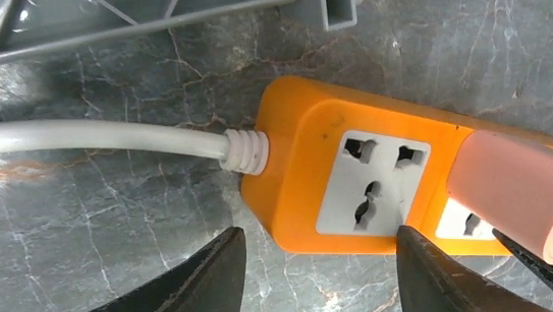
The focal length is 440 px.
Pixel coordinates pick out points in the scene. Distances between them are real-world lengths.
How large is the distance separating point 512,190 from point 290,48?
0.262 ft

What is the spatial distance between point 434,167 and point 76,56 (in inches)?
4.27

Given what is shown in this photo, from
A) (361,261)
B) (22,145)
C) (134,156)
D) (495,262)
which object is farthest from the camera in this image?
(495,262)

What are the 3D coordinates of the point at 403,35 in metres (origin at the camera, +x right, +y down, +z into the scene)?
(0.045, -0.043, 0.154)

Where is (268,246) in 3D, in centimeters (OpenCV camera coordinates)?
(-0.3, 3.4, 16.7)

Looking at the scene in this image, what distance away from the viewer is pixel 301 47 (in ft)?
0.470

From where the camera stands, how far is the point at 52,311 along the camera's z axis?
0.147 meters

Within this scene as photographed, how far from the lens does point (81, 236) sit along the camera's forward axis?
142 mm

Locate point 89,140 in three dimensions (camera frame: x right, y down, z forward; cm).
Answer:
(-4.8, -0.4, 12.0)

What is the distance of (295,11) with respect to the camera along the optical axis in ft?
0.399

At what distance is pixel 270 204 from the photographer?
0.419 ft

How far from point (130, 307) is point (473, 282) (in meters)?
0.071

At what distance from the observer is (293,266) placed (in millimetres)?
175

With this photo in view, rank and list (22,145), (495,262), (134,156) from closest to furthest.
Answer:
(22,145)
(134,156)
(495,262)

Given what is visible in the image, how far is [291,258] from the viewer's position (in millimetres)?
173

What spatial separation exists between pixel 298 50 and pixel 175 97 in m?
0.041

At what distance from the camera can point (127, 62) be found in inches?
5.05

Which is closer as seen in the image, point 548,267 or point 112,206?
point 548,267

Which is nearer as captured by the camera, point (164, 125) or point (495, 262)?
point (164, 125)

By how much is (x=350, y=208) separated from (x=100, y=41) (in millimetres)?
80

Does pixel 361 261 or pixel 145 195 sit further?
pixel 361 261

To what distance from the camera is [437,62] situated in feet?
0.535

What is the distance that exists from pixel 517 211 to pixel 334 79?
7.2cm
